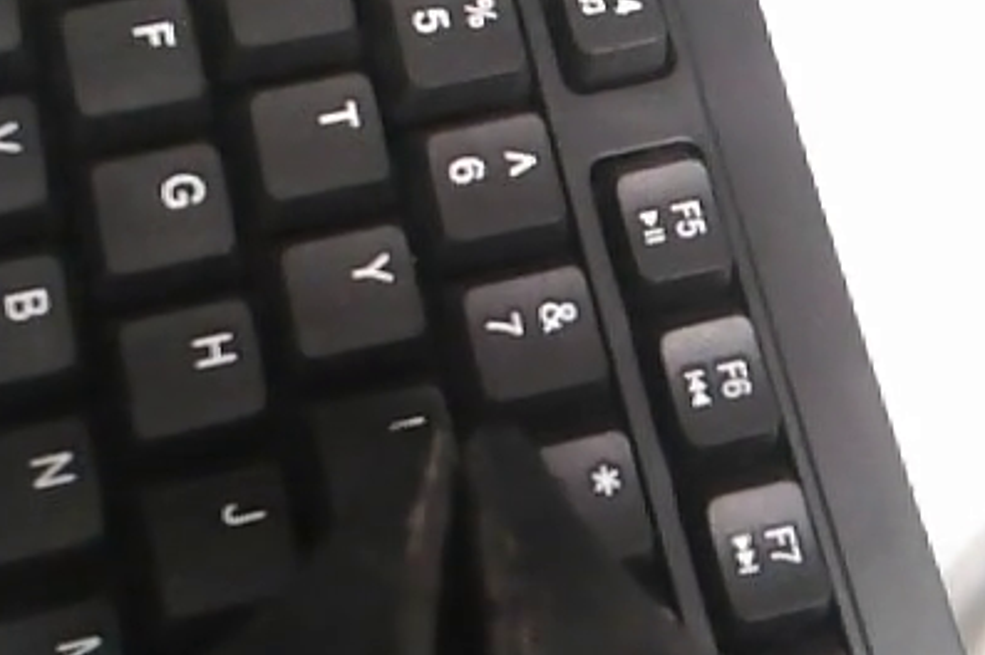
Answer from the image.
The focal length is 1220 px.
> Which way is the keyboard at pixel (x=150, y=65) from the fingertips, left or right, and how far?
Left: 1.4 in.
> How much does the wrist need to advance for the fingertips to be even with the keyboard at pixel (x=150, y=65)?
1.5 in.
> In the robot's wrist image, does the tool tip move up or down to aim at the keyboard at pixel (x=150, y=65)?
Up.
